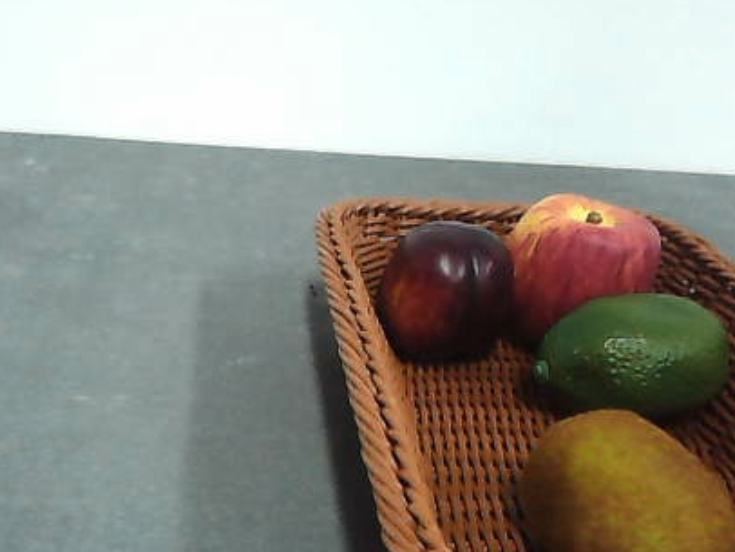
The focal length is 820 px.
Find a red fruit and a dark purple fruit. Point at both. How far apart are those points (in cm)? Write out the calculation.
Red fruit: at (585, 259), depth ≈ 36.7 cm
Dark purple fruit: at (446, 286), depth ≈ 36.5 cm
Offset across the image ≈ 6.3 cm
Depth offset = 36.7 - 36.5 = 0.2 cm
Total distance = sqrt(offset across the image^2 + depth offset^2) = sqrt(6.3^2 + 0.2^2) = 6.3 cm
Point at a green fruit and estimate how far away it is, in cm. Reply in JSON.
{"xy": [636, 348], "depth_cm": 32.8}
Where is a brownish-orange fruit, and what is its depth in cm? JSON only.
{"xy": [627, 505], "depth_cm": 24.8}
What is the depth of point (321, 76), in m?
0.675
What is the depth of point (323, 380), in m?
0.394
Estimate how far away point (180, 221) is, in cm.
55.2
